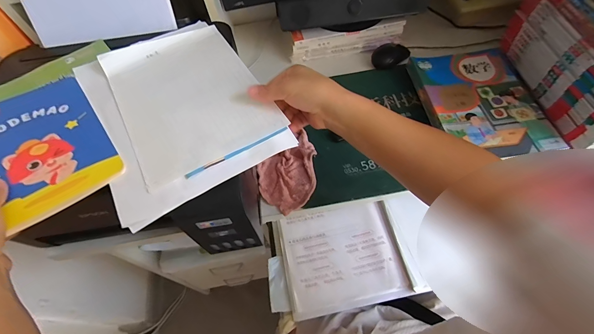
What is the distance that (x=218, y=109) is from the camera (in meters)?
0.38

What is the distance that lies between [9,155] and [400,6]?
0.72 meters

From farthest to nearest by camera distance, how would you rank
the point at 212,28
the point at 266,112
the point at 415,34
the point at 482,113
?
1. the point at 415,34
2. the point at 482,113
3. the point at 212,28
4. the point at 266,112

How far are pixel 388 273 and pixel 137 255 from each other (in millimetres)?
589

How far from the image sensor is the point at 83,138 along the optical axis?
1.191ft

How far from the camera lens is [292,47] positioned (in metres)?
0.67

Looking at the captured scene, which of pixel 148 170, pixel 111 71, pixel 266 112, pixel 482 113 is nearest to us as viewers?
pixel 148 170

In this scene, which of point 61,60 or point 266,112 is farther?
point 61,60

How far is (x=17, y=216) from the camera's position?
0.994 feet

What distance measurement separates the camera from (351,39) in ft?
2.19

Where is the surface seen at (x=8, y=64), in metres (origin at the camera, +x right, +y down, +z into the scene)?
(-0.460, -0.165, 0.470)

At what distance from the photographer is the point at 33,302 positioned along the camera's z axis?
0.66 meters

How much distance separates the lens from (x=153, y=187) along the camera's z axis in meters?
0.32

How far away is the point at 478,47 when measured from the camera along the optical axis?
0.68 m

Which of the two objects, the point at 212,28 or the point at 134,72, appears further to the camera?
the point at 212,28

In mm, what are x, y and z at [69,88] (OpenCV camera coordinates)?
(-321, -111, 415)

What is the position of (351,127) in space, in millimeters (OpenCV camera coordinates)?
(64, -47, 343)

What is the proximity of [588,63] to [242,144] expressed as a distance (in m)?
0.56

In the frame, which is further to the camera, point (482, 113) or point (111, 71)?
point (482, 113)

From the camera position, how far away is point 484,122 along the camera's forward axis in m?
0.52

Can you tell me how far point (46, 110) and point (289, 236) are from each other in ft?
1.43

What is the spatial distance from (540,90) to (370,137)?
44.6 centimetres

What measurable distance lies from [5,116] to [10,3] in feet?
0.78
